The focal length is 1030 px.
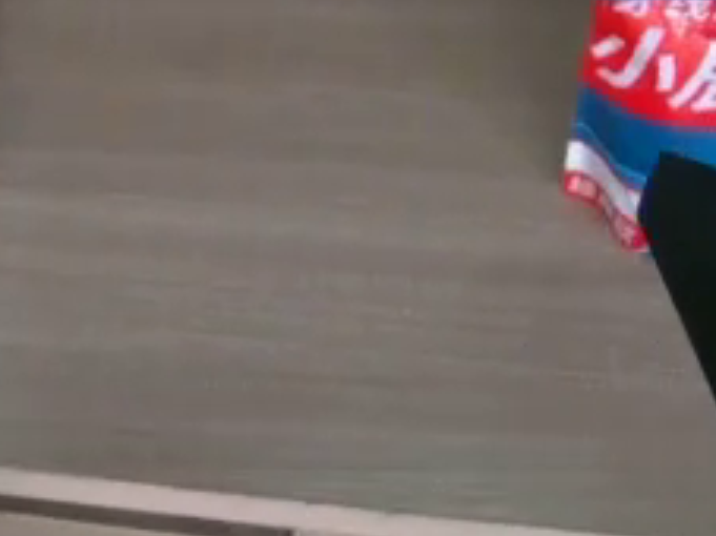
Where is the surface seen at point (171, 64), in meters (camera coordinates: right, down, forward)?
(-0.094, -0.103, 0.513)

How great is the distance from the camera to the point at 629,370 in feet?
1.45

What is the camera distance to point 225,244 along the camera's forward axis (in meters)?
0.46

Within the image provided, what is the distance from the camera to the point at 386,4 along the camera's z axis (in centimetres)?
54.7

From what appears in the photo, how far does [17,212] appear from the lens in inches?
17.97

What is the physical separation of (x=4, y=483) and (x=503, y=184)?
257 millimetres

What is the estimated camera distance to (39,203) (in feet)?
1.51

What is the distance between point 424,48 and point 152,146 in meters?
0.15

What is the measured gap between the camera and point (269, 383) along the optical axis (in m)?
0.42

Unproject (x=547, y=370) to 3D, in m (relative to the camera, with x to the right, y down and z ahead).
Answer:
(0.073, 0.041, 0.438)

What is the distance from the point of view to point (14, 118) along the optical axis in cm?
48.7

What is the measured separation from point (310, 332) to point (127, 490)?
10.0 cm

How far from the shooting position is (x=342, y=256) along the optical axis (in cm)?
45.9

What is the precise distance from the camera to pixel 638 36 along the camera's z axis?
1.264 ft

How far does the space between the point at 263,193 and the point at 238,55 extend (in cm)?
8.9

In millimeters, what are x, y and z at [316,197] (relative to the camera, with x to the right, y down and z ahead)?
(-20, -33, 476)

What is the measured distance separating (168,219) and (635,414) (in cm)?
20.9
